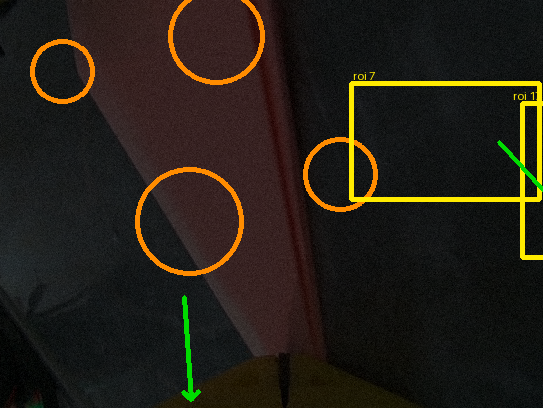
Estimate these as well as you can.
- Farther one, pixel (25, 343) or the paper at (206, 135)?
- pixel (25, 343)
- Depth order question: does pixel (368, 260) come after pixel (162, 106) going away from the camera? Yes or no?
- no
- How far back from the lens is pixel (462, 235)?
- 60 millimeters
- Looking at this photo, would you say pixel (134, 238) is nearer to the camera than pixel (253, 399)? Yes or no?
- no
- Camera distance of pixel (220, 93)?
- 93 millimeters
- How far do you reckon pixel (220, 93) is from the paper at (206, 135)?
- 12 millimeters
